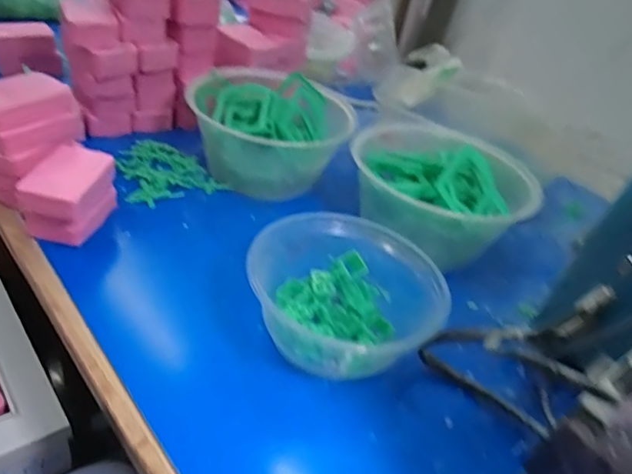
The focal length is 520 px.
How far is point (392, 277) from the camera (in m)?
0.353
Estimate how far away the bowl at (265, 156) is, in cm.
53.8
